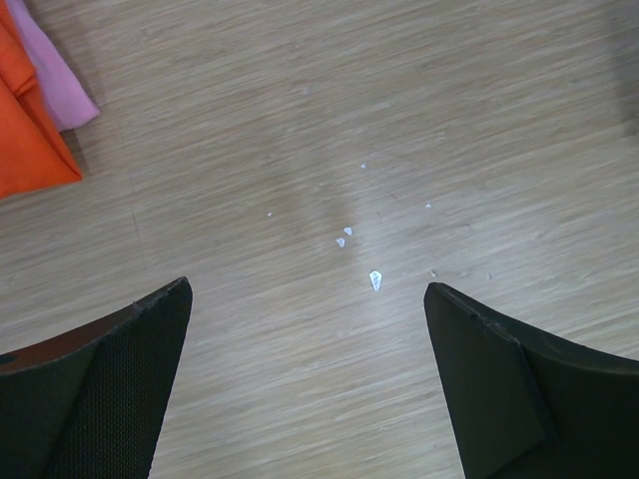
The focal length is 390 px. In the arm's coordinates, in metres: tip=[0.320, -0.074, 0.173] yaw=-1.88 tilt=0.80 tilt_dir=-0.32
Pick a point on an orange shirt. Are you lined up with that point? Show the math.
Orange shirt: at (36, 160)
Where the gripper would land if lowered straight down: (311, 249)
Error right in the image ≈ -0.175 m
Error up in the image ≈ 0.063 m
Image right, in the arm's axes = (cos(yaw), sin(yaw)) = (cos(-1.88), sin(-1.88)) = (-0.304, -0.953)
Image up, in the arm's axes = (-sin(yaw), cos(yaw)) = (0.953, -0.304)
Move = error right × image right + error up × image up = -0.175 × (-0.304, -0.953) + 0.063 × (0.953, -0.304) = (0.113, 0.148) m
Goal = tip + move = (0.320, -0.074) + (0.113, 0.148) = (0.433, 0.074) m
Distance to move = √(0.113² + 0.148²) = 0.186 m
Lined up (within 0.02 m)? 0.186 ≥ 0.02, so no
